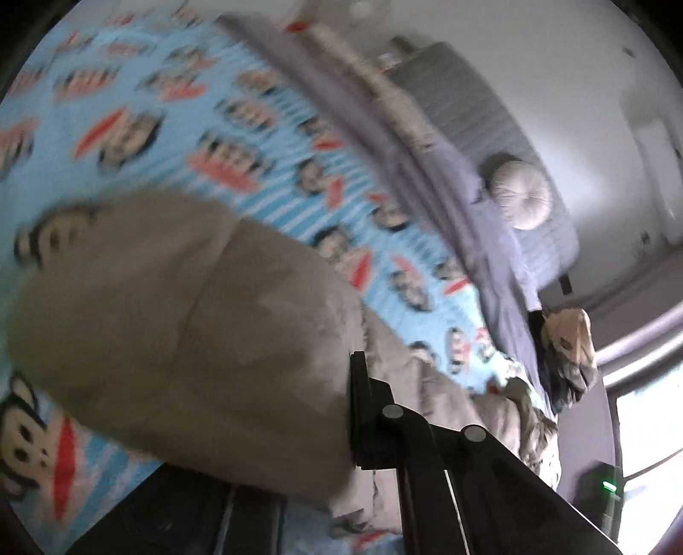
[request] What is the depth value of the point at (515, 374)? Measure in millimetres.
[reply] 471
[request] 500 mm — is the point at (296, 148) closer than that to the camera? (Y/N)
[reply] Y
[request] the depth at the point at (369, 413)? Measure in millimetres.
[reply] 78
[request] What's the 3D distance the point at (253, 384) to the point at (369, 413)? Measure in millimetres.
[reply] 38
